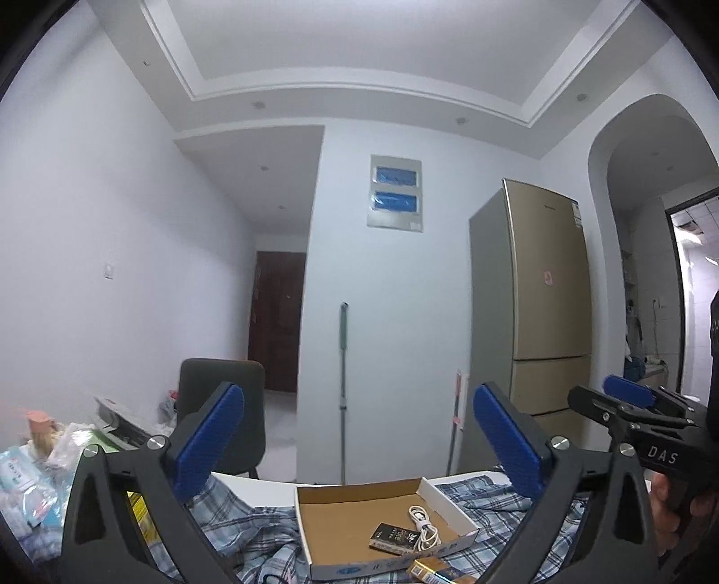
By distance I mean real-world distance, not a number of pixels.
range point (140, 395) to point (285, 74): 247 cm.
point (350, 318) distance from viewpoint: 148 cm.
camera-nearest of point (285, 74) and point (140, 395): Point (285, 74).
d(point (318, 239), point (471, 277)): 91 cm.
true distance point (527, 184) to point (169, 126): 246 cm.
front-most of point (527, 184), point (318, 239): Point (527, 184).
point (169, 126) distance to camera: 143 cm.
